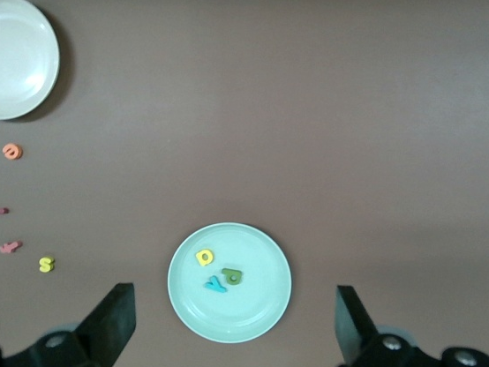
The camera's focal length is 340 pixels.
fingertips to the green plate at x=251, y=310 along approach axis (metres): 0.38
